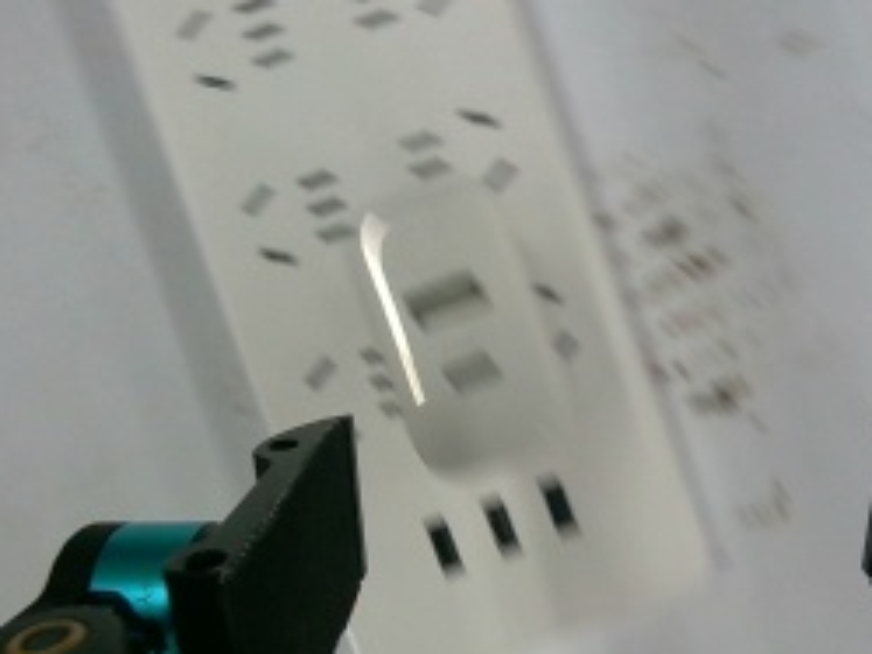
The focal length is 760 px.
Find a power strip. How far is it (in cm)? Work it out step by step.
Location: (358, 124)
Endpoints: (242, 354), (591, 227)
Apparent span = √((591 − 242)² + (354 − 227)²) = 371 px
Physical span ≈ 8.5 cm
Depth = focal length × physical span / apparent span = 760 × 8.5 / 371 = 17.4 cm
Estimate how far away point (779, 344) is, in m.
0.20
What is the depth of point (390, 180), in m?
0.17
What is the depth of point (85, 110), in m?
0.20
